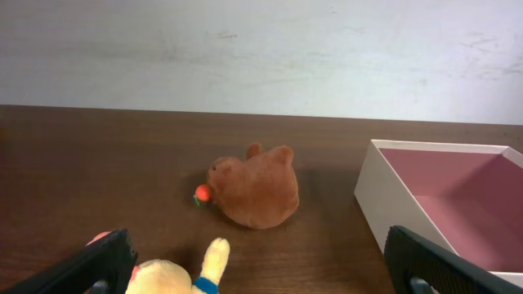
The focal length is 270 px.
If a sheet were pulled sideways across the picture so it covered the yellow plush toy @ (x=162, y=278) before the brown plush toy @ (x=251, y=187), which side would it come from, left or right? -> Left
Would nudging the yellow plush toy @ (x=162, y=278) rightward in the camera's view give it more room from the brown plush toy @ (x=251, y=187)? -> No
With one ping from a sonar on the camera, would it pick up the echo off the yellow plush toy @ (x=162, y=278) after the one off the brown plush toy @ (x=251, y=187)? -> No
